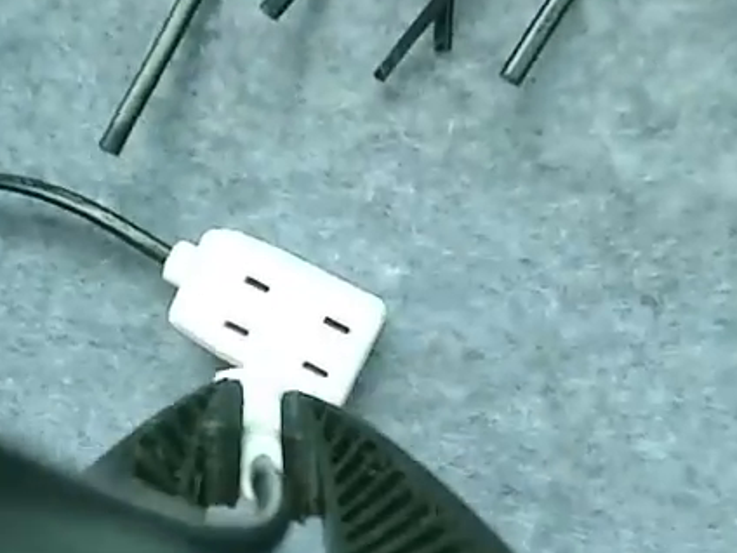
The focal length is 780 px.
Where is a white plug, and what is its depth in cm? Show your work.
Pixel: (292, 327)
Edges: (226, 363), (375, 296)
Span in pixels = √((375 - 226)² + (363 - 296)²) = 163 px
Physical span ≈ 4.1 cm
Depth = focal length × physical span / span in pixels = 780 × 4.1 / 163 = 19.6 cm
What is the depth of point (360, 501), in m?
0.10
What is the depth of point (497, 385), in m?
0.20
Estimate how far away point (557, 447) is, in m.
0.20
